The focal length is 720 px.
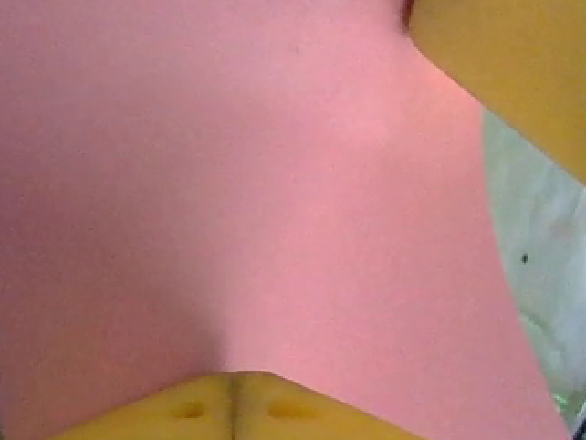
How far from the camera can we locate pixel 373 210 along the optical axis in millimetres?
116

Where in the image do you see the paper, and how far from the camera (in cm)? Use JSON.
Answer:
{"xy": [172, 33], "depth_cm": 6.8}

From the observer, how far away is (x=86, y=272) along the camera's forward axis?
0.070 metres

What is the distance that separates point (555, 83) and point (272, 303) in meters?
0.046

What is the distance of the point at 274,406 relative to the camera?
0.083 m

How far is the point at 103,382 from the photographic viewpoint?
77mm

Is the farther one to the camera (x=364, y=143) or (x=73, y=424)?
(x=364, y=143)

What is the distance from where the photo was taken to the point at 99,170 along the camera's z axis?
0.066 metres

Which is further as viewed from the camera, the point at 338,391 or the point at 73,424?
the point at 338,391

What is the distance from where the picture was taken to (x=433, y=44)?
0.333 feet

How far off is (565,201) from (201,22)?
16.9cm

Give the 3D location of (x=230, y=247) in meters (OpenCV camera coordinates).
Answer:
(-0.008, 0.003, 0.088)

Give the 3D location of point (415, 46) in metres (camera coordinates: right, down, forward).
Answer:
(0.018, -0.026, 0.109)

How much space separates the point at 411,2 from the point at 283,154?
1.27 inches

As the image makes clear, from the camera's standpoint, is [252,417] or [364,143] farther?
[364,143]

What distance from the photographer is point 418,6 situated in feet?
0.334

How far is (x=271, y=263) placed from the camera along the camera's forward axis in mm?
97
